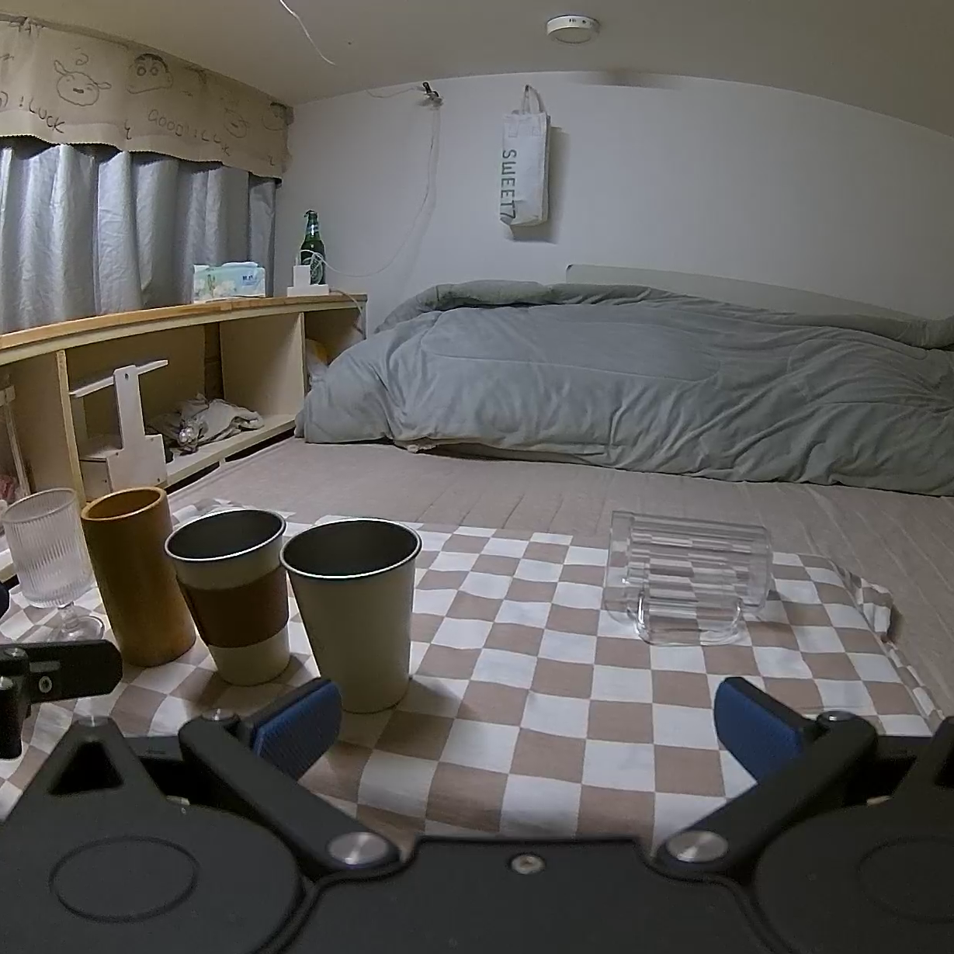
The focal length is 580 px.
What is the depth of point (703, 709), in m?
0.35
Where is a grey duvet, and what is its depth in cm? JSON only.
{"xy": [608, 376], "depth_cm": 114.2}
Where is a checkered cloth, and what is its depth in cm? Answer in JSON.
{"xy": [535, 719], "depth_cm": 34.5}
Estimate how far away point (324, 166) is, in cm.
135.7
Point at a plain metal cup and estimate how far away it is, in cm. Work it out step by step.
Pixel: (354, 639)
Edge pixels: (299, 610), (410, 620)
Apparent size = √((410 - 299)² + (620 - 610)²) = 111 px
True size ≈ 6.5 cm
Depth = focal length × true size / apparent size = 580 × 6.5 / 111 = 34.0 cm
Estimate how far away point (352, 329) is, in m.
1.53
